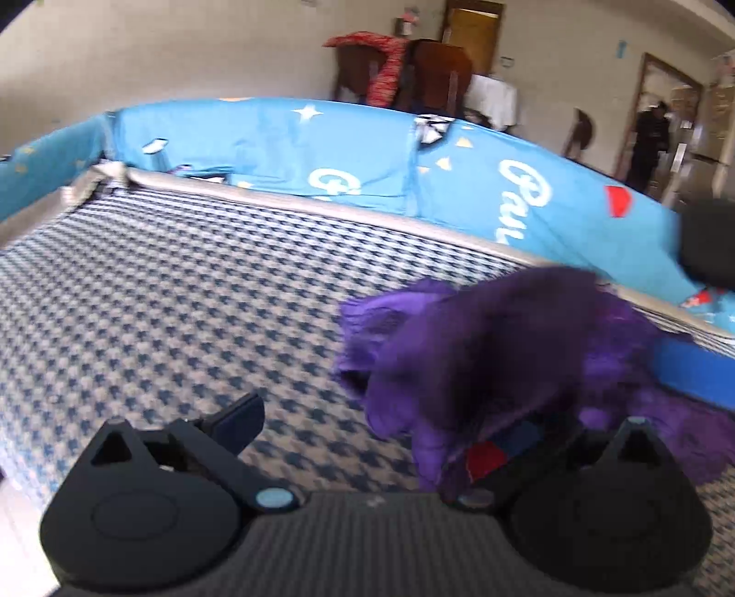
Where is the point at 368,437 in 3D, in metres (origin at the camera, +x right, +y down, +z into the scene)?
(-0.005, 0.089, 0.242)

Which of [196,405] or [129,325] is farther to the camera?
[129,325]

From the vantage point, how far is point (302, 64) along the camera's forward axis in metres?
1.355

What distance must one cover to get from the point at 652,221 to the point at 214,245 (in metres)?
0.680

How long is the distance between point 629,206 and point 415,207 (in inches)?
14.22

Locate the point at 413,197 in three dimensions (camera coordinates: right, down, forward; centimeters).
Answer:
(5.6, -17.7, 48.7)

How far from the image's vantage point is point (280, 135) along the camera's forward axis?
1.597 ft

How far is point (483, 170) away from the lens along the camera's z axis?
1.497ft

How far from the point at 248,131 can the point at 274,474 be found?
0.527m

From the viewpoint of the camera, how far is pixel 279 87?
52.40 inches

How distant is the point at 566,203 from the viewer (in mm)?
447

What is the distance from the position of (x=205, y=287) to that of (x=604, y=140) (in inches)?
163.45

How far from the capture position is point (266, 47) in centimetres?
114.2

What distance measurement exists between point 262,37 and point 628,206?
5.130 ft

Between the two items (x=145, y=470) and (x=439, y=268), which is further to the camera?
(x=439, y=268)

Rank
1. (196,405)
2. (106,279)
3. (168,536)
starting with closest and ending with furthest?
(168,536)
(196,405)
(106,279)

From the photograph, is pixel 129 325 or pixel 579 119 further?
pixel 579 119

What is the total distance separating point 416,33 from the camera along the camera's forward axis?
203.9 centimetres

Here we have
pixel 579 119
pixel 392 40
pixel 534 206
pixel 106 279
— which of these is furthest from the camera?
pixel 579 119

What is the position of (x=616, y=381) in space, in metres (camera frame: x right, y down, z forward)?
(0.264, 0.071, 0.303)

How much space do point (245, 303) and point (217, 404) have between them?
0.411 feet

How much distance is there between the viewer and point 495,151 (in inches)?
17.51

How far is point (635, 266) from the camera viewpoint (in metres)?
0.451
